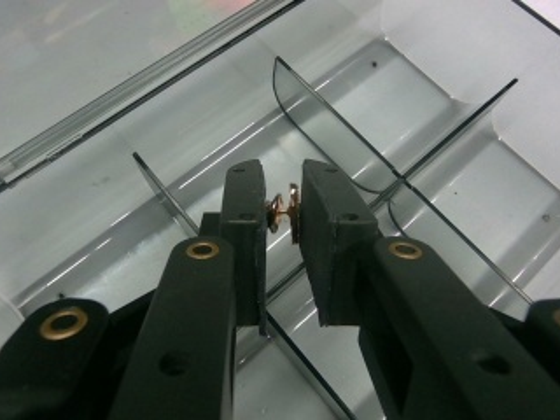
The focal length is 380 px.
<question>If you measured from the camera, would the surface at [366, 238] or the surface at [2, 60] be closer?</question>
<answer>the surface at [366, 238]</answer>
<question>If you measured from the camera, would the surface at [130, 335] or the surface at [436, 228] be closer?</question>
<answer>the surface at [130, 335]</answer>
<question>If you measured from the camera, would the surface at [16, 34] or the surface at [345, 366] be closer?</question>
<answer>the surface at [345, 366]</answer>
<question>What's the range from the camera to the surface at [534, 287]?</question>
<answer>5.6 in</answer>
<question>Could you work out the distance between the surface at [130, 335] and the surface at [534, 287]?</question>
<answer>5.5 in</answer>
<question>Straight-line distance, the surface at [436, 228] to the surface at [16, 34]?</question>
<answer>7.5 in</answer>
